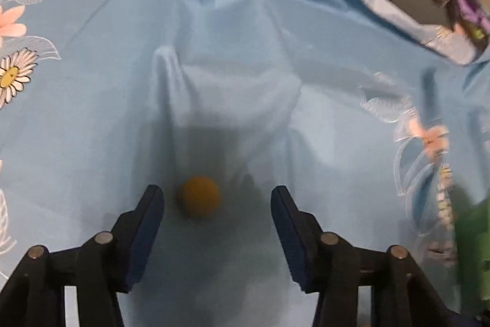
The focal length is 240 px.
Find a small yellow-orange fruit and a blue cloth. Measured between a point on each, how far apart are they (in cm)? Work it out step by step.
Small yellow-orange fruit: at (199, 195), depth ≈ 13.8 cm
Blue cloth: at (185, 40), depth ≈ 20.5 cm
Offset across the image ≈ 11.8 cm
Depth offset = 20.5 - 13.8 = 6.7 cm
Total distance = √(offset across the image² + depth offset²) = √(11.8² + 6.7²) = 13.6 cm
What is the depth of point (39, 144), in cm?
14.2
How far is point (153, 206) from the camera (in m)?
0.10
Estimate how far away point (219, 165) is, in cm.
16.9
